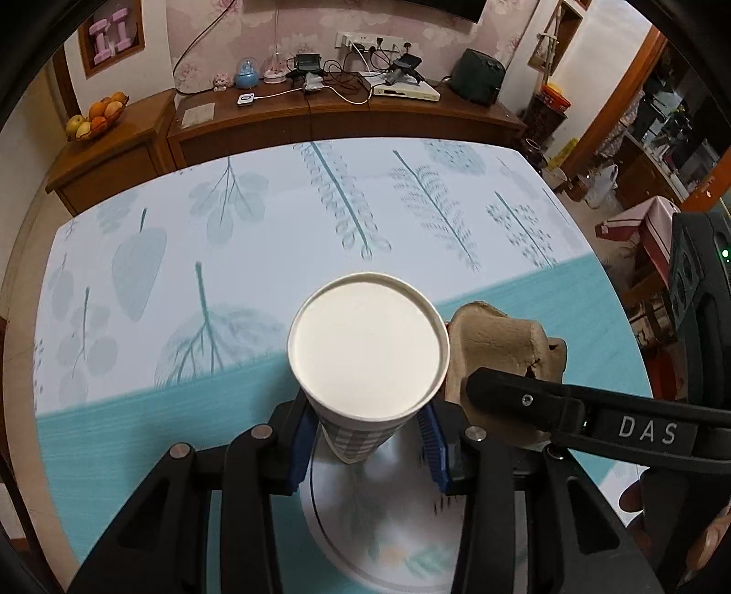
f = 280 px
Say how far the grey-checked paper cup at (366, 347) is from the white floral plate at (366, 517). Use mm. The estimated distance from the white floral plate at (366, 517) to the grey-checked paper cup at (366, 347) is 121 mm.
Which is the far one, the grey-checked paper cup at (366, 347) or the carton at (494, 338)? As for the grey-checked paper cup at (366, 347) and the carton at (494, 338), the farther away is the carton.
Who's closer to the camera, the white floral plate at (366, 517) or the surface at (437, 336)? Between the surface at (437, 336) and the white floral plate at (366, 517), the nearer to the camera turns out to be the surface at (437, 336).
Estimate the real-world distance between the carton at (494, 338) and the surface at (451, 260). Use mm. From the carton at (494, 338) to the surface at (451, 260) it is 104 mm.
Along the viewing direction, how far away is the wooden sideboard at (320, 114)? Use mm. The distance from the camera to the wooden sideboard at (320, 114) is 849 mm.
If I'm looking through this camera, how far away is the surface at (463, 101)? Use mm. From the lens, the surface at (463, 101) is about 1098 mm away.
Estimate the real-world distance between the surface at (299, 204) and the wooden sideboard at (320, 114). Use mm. In the real scene, the surface at (299, 204) and the wooden sideboard at (320, 114) are separated by 896 mm, point to point.
